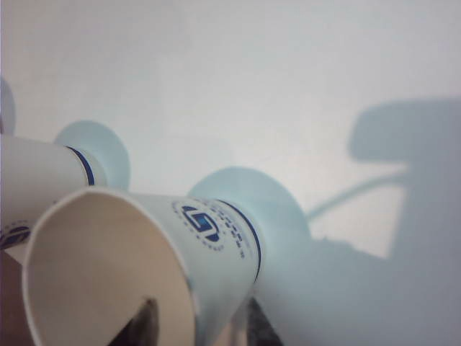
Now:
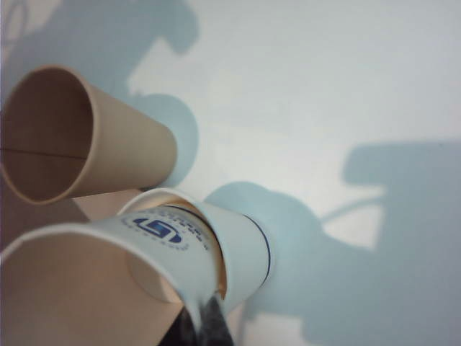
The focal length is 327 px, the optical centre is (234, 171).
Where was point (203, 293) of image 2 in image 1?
moved
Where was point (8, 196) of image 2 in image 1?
out of view
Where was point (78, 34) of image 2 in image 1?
out of view
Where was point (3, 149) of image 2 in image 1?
out of view
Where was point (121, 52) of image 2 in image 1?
out of view
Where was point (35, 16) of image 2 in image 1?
out of view
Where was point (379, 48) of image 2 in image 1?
out of view
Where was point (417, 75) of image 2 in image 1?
out of view
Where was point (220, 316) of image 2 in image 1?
on the gripper
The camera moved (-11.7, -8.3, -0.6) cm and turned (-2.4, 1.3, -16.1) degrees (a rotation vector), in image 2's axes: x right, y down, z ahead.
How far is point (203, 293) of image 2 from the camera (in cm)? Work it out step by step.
In image 1: it moved, so can't triangulate
Depth ≈ 9.7 cm
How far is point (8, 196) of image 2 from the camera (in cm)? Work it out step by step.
In image 1: out of view, so can't triangulate
Depth ≈ 32.5 cm
